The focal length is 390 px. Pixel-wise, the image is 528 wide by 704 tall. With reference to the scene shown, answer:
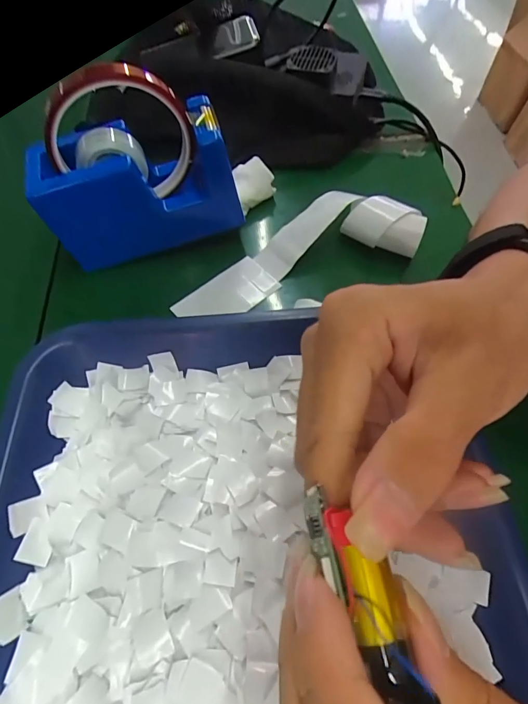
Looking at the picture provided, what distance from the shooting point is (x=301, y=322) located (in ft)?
0.785

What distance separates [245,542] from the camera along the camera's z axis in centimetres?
19.1

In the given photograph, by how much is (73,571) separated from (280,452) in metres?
0.116

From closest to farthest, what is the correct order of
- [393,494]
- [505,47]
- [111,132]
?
[393,494] < [111,132] < [505,47]

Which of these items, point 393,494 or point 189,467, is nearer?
point 393,494

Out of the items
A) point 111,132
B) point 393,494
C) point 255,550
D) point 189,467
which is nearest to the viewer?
point 393,494

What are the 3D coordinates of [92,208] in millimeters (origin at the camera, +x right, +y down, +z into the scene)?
(-114, -95, 259)

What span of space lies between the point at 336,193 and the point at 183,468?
236 millimetres

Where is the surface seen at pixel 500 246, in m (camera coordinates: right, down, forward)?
(0.113, -0.051, 0.186)

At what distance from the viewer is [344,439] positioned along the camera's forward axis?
0.373ft

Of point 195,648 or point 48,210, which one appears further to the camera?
point 48,210

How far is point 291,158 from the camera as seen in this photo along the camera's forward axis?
355mm

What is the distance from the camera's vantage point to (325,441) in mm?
115

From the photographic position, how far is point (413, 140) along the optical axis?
1.276ft

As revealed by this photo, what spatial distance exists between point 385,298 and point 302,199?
31.9 cm

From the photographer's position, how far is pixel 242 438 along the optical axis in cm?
22.4

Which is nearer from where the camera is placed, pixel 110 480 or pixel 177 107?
pixel 110 480

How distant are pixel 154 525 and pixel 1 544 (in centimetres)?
7.0

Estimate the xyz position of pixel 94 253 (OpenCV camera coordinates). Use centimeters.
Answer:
(-12.5, -7.3, 28.7)

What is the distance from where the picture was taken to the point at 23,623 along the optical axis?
175 millimetres

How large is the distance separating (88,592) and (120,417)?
89 millimetres

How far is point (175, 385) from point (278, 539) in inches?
4.27

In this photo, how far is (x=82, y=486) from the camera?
8.22 inches
